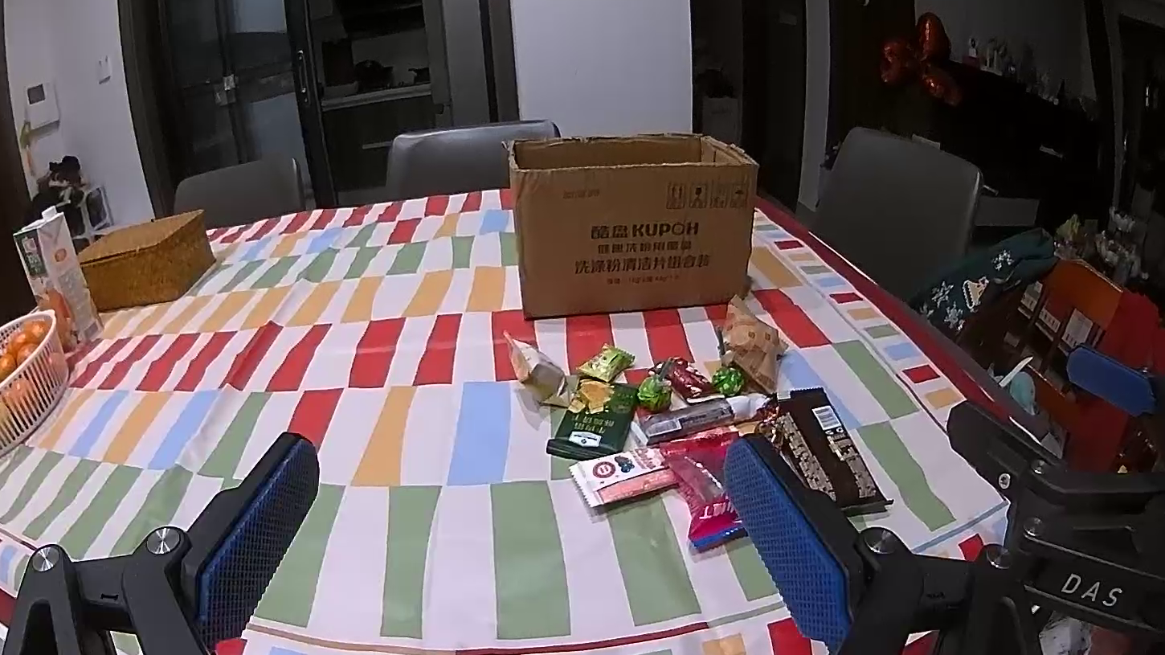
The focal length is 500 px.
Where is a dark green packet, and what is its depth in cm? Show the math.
Position in the image: (600, 411)
Edges: (564, 411), (628, 430)
Apparent size = √((628 − 564)² + (430 − 411)²) = 67 px
True size ≈ 4.8 cm
Depth = focal length × true size / apparent size = 500 × 4.8 / 67 = 35.8 cm
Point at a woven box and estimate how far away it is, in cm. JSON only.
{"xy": [149, 263], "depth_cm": 57.0}
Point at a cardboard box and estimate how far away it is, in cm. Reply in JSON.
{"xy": [645, 219], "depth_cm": 43.1}
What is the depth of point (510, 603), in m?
0.23
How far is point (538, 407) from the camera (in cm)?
37.4
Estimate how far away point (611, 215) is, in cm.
42.9
